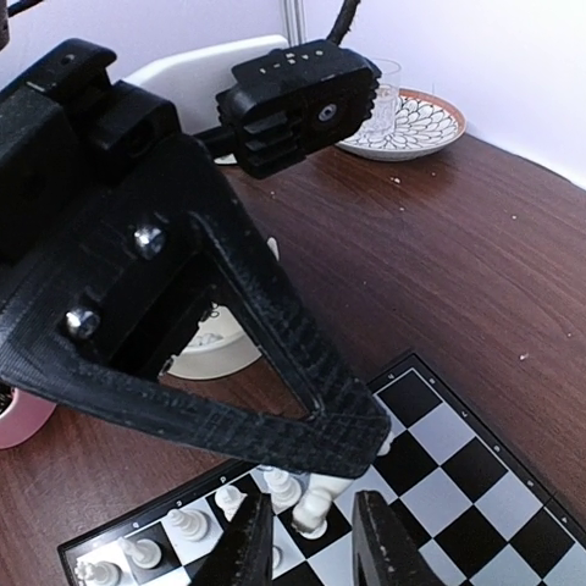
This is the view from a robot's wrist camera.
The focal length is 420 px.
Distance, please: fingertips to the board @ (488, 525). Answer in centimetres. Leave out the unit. 16.4
